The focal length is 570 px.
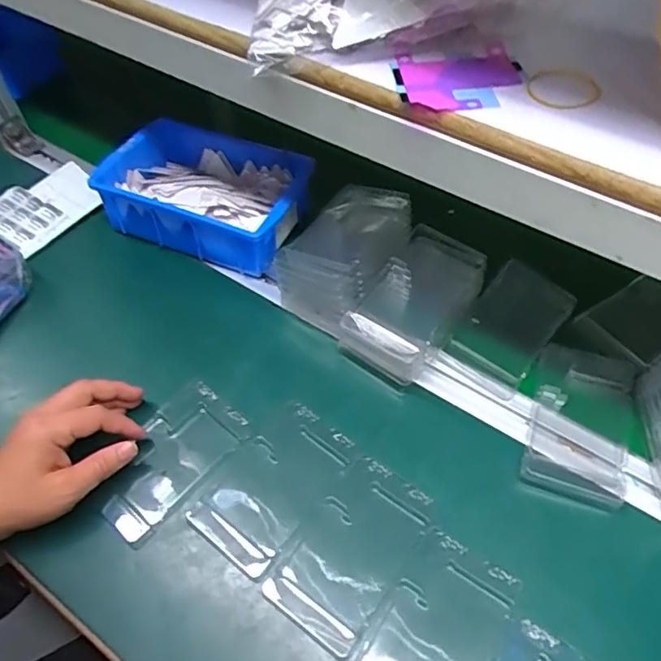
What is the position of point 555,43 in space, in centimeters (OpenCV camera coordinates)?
(14.9, -19.0, 37.5)

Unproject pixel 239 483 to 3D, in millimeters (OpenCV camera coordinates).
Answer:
(-70, 118, 437)

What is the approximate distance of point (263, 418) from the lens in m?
0.47

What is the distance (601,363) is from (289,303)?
0.28 m

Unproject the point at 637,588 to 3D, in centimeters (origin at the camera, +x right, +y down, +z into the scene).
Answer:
(21.5, 18.1, 39.7)

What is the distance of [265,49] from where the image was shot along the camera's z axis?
0.37 meters

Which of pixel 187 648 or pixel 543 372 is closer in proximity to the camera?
pixel 187 648

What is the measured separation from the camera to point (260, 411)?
0.47 m

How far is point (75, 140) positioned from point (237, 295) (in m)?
0.32

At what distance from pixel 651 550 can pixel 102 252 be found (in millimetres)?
557

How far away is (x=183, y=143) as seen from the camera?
0.60 m

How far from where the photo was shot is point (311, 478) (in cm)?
43.8

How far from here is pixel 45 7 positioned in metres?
0.48

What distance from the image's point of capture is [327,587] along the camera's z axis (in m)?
0.39

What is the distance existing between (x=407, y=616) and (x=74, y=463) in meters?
0.26

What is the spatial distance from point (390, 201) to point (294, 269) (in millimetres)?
109

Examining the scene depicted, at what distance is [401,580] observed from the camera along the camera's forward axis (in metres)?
0.39

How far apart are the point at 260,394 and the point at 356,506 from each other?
0.414 feet

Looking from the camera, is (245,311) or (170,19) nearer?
(170,19)

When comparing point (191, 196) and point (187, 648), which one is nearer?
point (187, 648)

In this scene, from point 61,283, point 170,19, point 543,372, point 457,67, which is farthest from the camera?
point 61,283

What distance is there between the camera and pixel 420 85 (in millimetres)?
357

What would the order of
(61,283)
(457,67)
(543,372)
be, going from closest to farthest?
(457,67) < (543,372) < (61,283)
